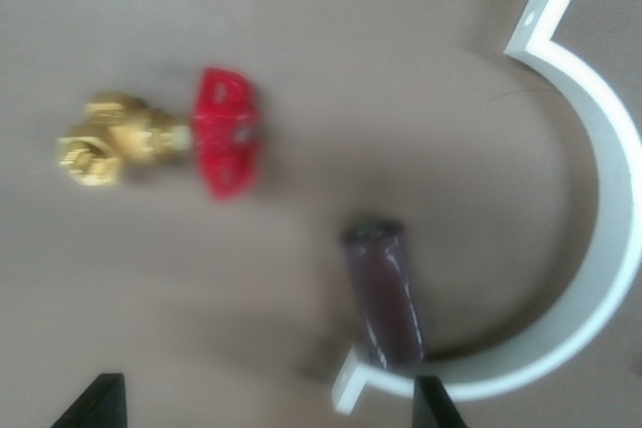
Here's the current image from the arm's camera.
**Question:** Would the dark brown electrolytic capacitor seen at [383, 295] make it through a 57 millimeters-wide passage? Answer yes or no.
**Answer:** Yes.

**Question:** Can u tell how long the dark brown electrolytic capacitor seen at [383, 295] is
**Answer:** 67 millimeters.

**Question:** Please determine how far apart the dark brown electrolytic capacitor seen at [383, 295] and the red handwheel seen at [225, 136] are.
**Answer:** 96 millimeters.

